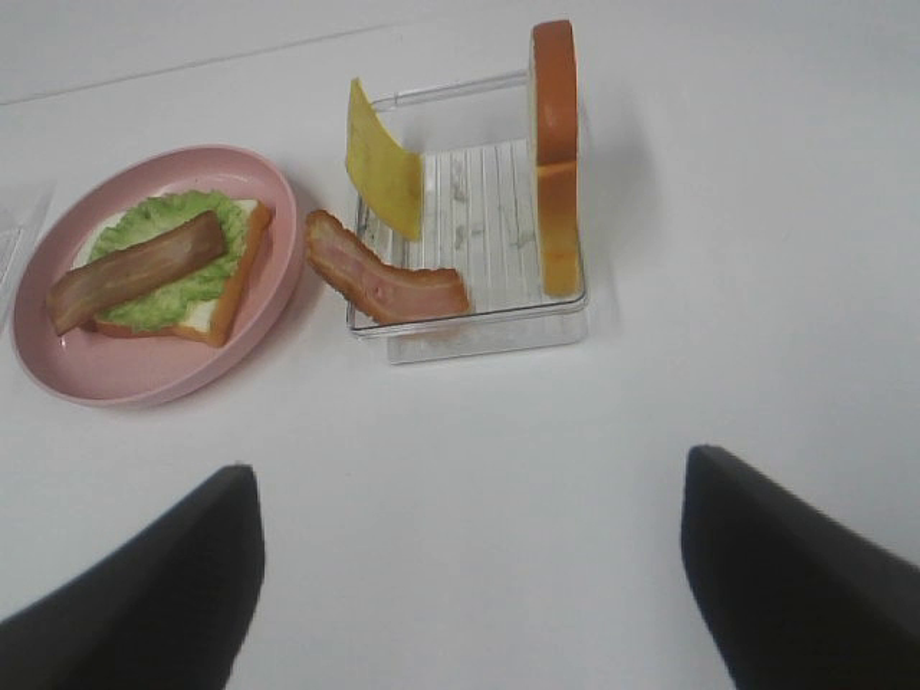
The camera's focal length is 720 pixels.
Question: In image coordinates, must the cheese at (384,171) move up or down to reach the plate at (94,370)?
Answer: down

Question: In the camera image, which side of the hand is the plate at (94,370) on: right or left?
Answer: left

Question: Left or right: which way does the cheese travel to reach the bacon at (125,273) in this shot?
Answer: left

